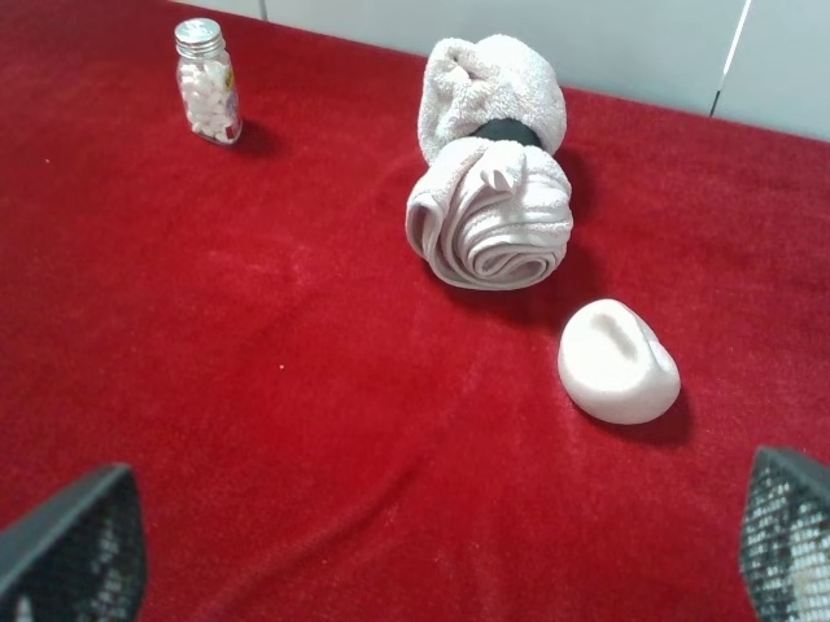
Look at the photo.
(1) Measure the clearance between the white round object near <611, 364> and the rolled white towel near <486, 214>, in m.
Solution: 0.038 m
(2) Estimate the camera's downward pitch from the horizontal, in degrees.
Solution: 50 deg
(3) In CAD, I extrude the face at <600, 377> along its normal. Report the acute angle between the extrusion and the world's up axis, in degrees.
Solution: 34 deg
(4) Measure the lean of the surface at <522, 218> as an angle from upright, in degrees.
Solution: 49 deg
